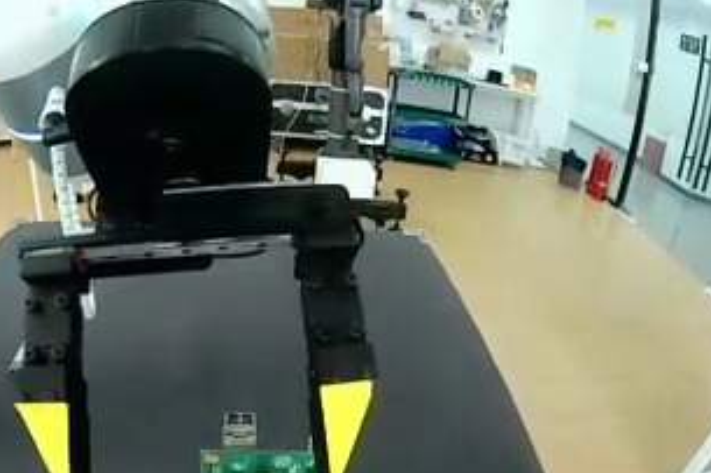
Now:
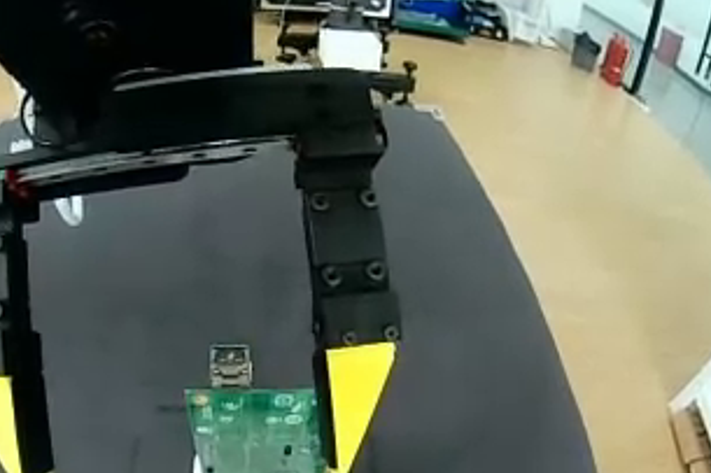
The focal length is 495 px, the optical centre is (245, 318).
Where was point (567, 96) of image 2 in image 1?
[554, 214]
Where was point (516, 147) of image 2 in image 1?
[503, 269]
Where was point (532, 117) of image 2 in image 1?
[519, 239]
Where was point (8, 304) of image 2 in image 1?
[68, 349]
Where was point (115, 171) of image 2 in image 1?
[157, 257]
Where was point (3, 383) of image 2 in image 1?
[63, 408]
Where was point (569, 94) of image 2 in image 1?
[556, 212]
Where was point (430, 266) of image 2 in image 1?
[415, 372]
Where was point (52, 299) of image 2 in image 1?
hidden
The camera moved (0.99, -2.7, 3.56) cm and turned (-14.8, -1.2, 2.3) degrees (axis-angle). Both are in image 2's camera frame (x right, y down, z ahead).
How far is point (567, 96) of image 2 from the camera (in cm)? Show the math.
Match in image 1: (554, 214)
Lens distortion: too large to triangulate
Depth by eye ≈ 249.5 cm
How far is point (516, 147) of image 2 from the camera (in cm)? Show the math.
Match in image 1: (503, 269)
Lens distortion: too large to triangulate
Depth by eye ≈ 200.3 cm
